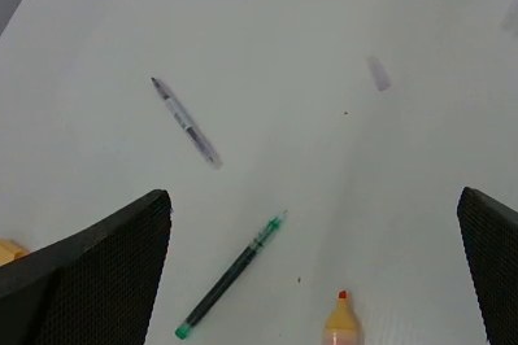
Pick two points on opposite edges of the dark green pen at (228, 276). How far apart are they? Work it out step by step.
Physical size ≈ 12.1 cm
Edge pixels: (178, 337), (284, 212)
Size in the image = √((284 − 178)² + (337 − 212)²) = 164 px
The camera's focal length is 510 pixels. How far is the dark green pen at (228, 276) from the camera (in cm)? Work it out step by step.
Distance from the camera = focal length × physical size / size in the image = 510 × 12.1 / 164 = 37.6 cm
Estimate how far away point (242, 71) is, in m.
0.480
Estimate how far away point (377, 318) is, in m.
0.335
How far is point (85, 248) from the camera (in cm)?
10.1
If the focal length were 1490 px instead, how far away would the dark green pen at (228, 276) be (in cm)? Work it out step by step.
Distance from the camera = focal length × physical size / size in the image = 1490 × 12.1 / 164 = 109.9 cm
